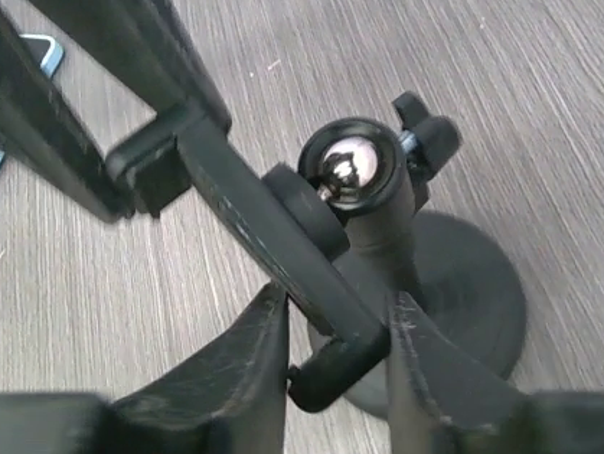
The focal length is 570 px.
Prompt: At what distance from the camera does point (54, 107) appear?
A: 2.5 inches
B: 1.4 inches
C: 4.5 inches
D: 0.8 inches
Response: C

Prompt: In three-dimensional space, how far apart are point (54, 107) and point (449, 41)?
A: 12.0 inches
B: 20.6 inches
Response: A

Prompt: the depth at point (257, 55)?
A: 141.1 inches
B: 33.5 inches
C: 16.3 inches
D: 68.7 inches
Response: C

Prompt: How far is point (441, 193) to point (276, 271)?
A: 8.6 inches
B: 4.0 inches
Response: A

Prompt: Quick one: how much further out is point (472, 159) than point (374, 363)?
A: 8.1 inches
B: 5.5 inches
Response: A

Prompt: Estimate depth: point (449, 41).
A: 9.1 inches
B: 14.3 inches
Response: B

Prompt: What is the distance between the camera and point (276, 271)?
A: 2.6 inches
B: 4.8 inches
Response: B

